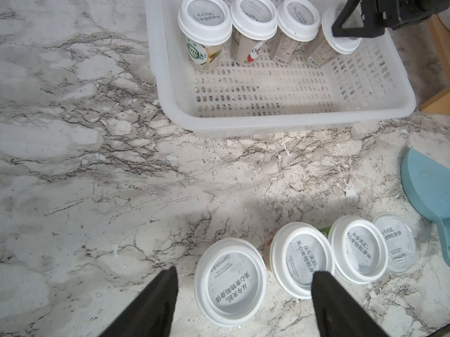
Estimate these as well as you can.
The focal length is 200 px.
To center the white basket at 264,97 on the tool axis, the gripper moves 3.6 centimetres right and 2.6 centimetres up.
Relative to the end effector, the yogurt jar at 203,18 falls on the left.
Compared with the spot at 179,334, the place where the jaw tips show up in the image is higher.
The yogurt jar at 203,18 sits 27.0 centimetres from the camera.
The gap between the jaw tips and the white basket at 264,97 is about 30.4 centimetres.
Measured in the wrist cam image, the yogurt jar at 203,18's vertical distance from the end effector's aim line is 12.9 centimetres up.
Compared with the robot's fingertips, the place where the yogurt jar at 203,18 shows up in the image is higher.
